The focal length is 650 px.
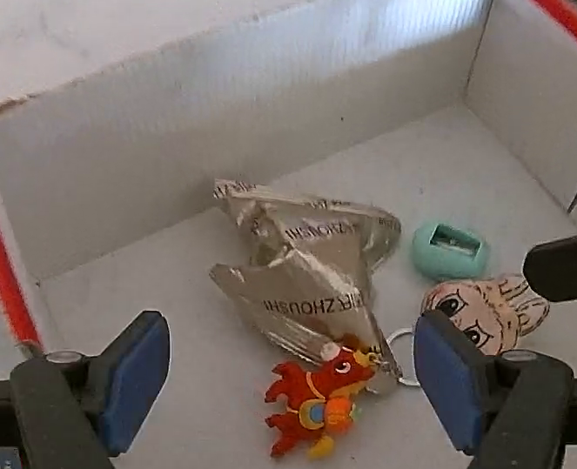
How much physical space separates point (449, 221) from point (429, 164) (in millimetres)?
40

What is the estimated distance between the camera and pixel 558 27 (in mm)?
290

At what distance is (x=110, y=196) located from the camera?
0.961ft

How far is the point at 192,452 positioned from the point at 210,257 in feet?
0.32

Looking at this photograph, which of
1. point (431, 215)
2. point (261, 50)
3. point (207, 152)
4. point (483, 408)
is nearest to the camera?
point (483, 408)

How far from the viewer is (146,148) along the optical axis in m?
0.28

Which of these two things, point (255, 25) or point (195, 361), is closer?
point (255, 25)

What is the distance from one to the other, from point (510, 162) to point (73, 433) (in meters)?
0.34

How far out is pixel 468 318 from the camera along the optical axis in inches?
11.03

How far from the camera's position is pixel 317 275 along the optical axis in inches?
10.81

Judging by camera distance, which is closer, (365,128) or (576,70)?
(576,70)

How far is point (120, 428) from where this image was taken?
0.10 m

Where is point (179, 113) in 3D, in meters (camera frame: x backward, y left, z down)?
(-0.280, 0.048, -0.053)

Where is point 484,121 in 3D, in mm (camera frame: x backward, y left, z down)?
(-383, -120, -68)

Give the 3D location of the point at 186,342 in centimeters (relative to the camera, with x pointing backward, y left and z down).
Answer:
(-29.9, 4.7, 5.1)

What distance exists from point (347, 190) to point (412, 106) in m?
0.07

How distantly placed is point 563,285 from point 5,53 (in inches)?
15.08

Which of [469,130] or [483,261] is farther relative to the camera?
[469,130]

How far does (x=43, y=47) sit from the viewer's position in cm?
40.9

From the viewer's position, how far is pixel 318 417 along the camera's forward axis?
0.868 feet

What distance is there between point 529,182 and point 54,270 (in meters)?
0.27

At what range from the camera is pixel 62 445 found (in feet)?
0.25

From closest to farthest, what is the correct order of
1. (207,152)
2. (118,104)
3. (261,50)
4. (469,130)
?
(118,104) → (261,50) → (207,152) → (469,130)
